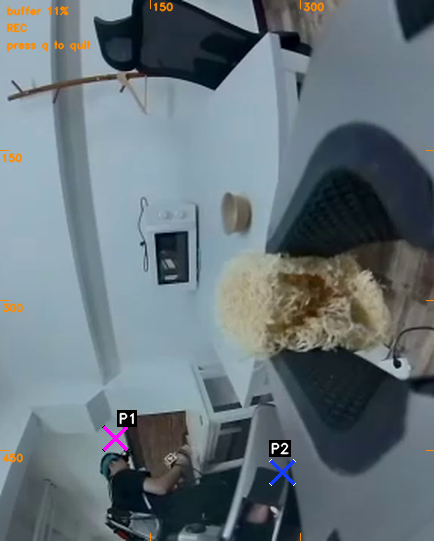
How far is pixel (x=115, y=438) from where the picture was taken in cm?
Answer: Looks like 197.2 cm.
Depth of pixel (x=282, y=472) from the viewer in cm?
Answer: I'd estimate 11.9 cm.
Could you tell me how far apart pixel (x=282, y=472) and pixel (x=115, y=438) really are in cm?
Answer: Just about 280.3 cm.
